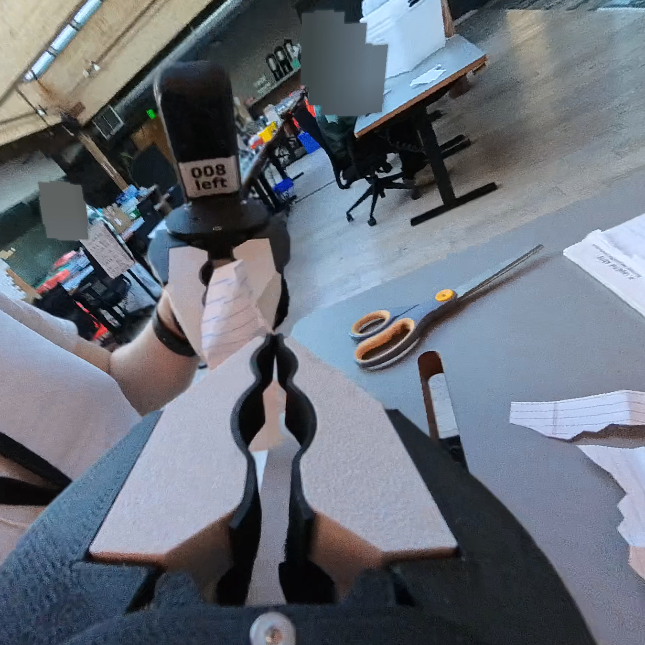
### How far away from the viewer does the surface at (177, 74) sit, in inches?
9.0 in

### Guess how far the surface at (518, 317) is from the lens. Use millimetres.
354 mm

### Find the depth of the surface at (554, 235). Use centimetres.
41.7 cm

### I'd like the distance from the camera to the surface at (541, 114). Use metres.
3.311 m

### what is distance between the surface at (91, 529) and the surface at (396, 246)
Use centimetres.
289.1 cm

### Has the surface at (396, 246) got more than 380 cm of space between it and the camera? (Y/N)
N

